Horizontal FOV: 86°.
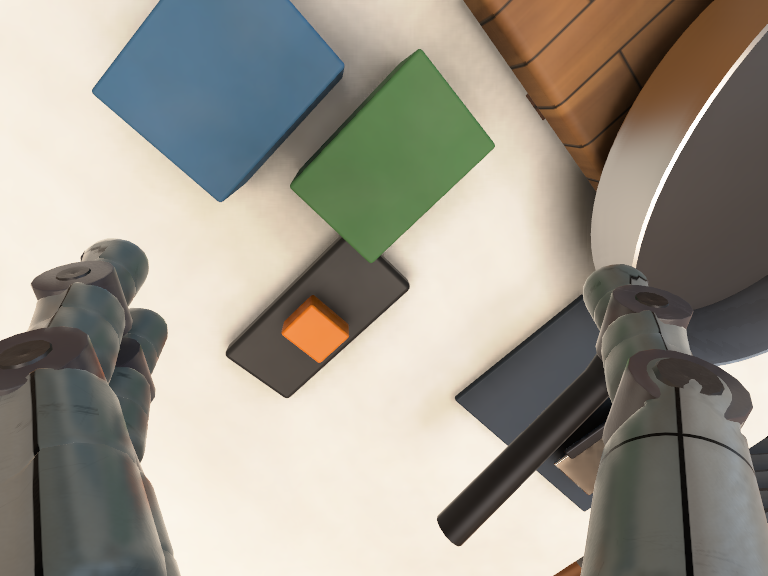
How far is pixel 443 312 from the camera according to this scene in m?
0.311

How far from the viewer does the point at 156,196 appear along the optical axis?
256mm

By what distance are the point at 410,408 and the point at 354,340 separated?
3.24 inches

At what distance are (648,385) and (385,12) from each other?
0.779 ft

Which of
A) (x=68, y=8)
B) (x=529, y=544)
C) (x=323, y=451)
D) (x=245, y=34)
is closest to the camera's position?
(x=245, y=34)

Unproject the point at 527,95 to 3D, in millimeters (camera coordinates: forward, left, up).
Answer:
(256, -90, 121)

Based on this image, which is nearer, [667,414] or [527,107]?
[667,414]

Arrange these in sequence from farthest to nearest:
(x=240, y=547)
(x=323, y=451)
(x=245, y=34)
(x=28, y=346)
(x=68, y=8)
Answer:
(x=240, y=547) → (x=323, y=451) → (x=68, y=8) → (x=245, y=34) → (x=28, y=346)

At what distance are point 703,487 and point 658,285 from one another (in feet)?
0.943

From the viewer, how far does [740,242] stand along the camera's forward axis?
29.5 cm

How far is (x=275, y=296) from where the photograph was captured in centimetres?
29.1

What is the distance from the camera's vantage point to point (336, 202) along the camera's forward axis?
0.690 feet

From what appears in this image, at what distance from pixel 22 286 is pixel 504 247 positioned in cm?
32.7

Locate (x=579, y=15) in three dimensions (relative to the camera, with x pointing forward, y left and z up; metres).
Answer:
(0.215, -0.103, 0.143)

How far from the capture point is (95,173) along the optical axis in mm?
247

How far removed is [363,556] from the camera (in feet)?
1.351

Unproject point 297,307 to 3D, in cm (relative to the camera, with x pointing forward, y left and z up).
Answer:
(28.0, 5.9, -1.3)

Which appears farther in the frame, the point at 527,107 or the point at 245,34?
the point at 527,107

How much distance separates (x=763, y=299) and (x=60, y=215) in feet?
1.653

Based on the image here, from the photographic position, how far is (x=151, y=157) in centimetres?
24.7

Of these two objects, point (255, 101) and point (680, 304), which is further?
point (255, 101)

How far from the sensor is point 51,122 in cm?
23.4

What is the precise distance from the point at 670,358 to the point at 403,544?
16.21 inches
